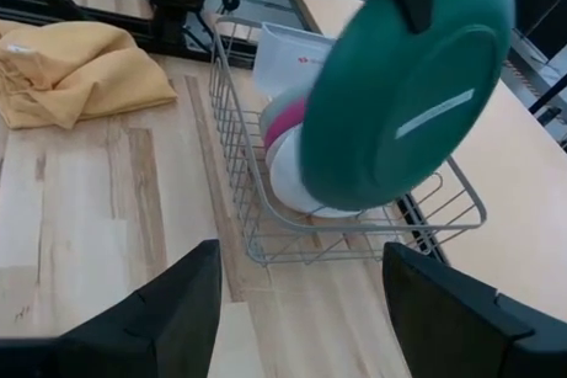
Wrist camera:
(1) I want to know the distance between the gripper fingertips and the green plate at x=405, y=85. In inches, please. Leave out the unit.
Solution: 8.9
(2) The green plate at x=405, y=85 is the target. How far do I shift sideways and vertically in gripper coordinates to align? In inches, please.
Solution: right by 3.4 and up by 1.0
